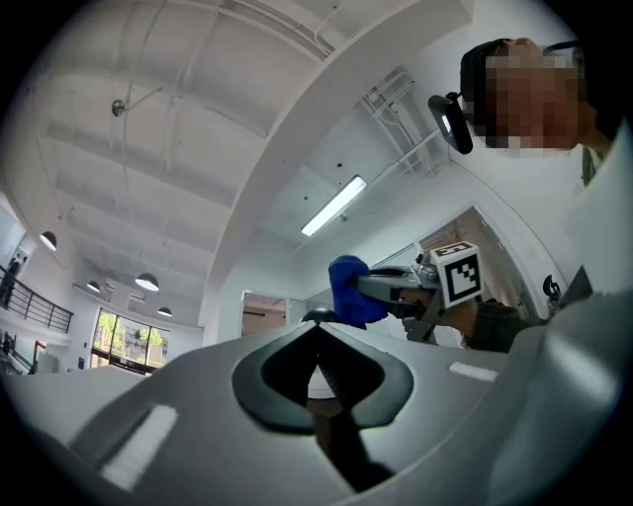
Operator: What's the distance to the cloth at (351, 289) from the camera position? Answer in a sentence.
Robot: The cloth at (351, 289) lies at roughly 0.23 m from the camera.
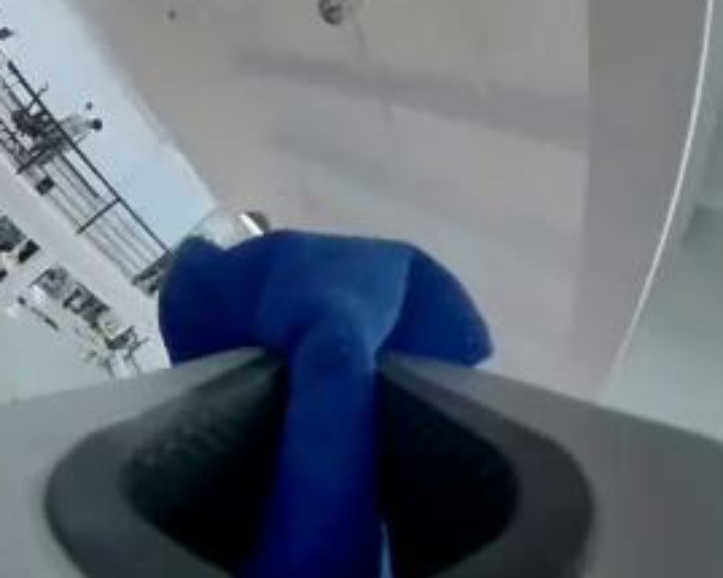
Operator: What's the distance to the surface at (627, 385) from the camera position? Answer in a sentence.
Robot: The surface at (627, 385) lies at roughly 2.32 m from the camera.
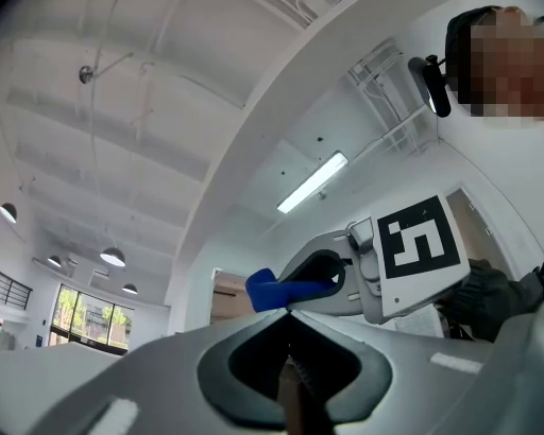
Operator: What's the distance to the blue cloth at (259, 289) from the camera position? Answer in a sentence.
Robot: The blue cloth at (259, 289) lies at roughly 0.17 m from the camera.
